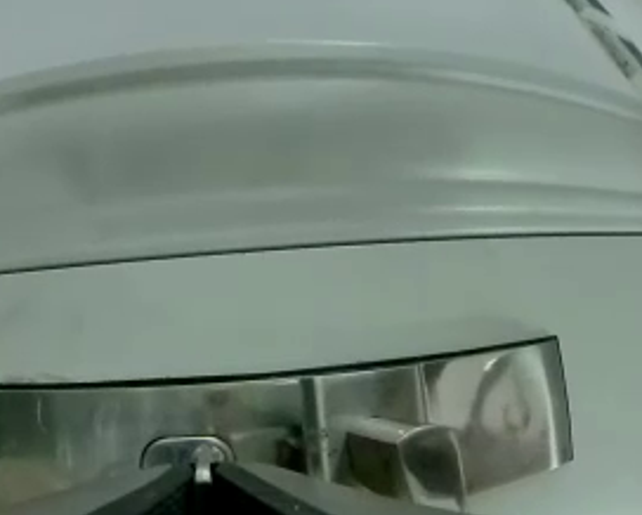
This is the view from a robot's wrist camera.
**Question:** Does the spot at (213, 147) or the lock plate at pixel (36, 445) sit farther from the camera?
**Answer:** The spot at (213, 147).

**Question:** In terms of distance from the camera, by what margin does the spot at (404, 22) exceed the spot at (475, 350)?
**Answer:** 0.064 metres.

**Question:** From the camera's point of view, which is nearer: the spot at (147, 487) or the spot at (279, 114)?
**Answer:** The spot at (147, 487).

